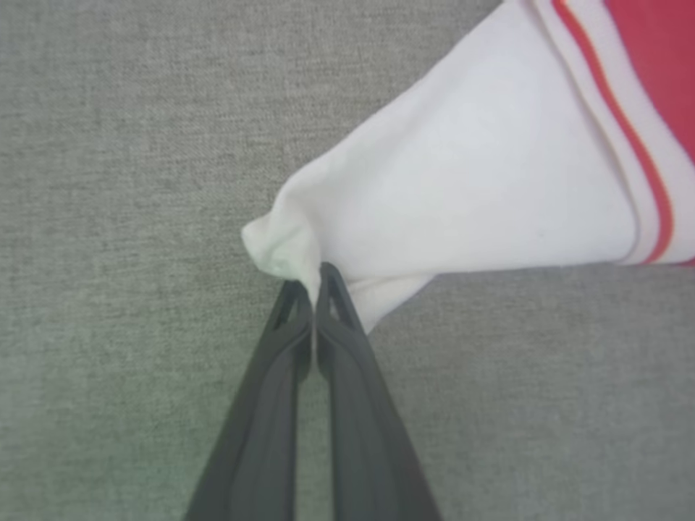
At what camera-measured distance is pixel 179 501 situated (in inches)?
3.94

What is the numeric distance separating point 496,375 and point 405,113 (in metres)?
0.082

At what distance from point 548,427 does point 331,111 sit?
4.58 inches

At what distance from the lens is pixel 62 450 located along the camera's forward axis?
3.80 inches

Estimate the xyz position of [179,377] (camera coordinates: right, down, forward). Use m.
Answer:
(-0.048, 0.034, 0.099)

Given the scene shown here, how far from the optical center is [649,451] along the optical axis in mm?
114

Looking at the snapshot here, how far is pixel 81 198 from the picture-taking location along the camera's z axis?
3.86 inches

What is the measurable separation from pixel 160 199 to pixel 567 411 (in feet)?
0.453

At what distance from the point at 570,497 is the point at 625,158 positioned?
105 millimetres

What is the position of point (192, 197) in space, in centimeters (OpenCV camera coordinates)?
(-4.6, -1.9, 10.1)

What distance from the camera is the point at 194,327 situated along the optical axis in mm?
100

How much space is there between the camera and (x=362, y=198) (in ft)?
0.333

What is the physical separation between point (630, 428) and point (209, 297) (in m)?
0.135

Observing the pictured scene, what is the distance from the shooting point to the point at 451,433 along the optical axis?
0.107 metres

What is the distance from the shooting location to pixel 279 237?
95mm

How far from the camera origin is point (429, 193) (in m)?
0.104

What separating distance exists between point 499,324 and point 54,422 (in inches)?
5.28

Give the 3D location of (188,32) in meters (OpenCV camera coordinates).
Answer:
(-0.050, -0.072, 0.104)
